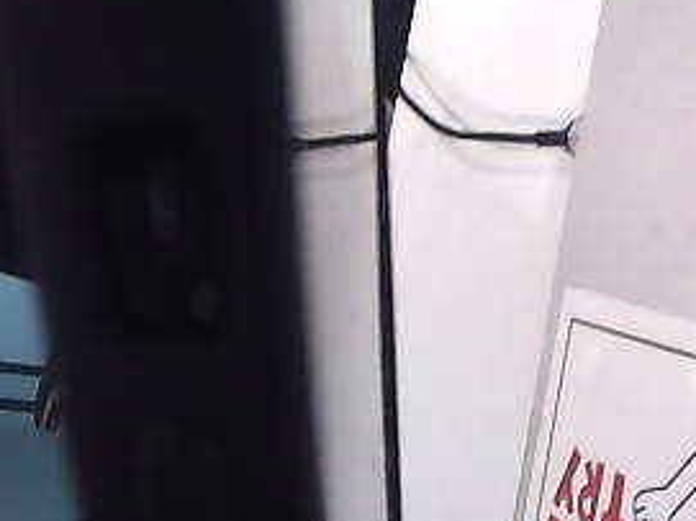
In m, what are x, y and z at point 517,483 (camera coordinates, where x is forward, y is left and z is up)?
(0.379, -0.055, -0.072)

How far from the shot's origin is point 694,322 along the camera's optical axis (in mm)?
277

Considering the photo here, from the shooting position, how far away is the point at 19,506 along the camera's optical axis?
11.355ft

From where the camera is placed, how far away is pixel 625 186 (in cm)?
31.3

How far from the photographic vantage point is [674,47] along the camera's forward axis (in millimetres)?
300

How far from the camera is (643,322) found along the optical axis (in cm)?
29.6

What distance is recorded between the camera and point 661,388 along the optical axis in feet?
0.937

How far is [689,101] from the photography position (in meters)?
0.291

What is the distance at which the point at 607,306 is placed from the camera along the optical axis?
313 mm

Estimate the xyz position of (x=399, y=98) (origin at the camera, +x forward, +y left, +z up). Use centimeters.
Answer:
(52.8, -2.3, 7.4)

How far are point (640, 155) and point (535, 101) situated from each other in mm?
103

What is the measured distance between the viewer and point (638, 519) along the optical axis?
288mm

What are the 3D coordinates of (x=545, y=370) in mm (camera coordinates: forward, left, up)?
(340, -58, -32)
